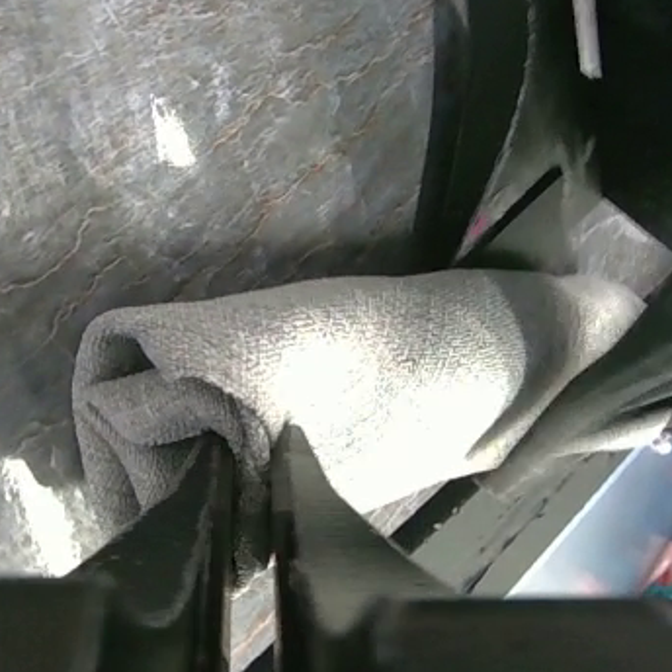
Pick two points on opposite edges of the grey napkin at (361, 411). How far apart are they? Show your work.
Actual size: about 5.4 cm
Edges: (352, 277), (368, 511)
Apparent size = sqrt((368 - 352)^2 + (511 - 277)^2) = 235 px
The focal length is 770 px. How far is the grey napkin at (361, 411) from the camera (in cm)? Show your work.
Distance from the camera = focal length * actual size / apparent size = 770 * 5.4 / 235 = 17.7 cm
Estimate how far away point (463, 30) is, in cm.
18.8
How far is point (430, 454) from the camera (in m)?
0.173
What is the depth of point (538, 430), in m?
0.188
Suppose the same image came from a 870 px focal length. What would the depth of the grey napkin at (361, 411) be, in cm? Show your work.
Distance from the camera = focal length * actual size / apparent size = 870 * 5.4 / 235 = 20.0 cm
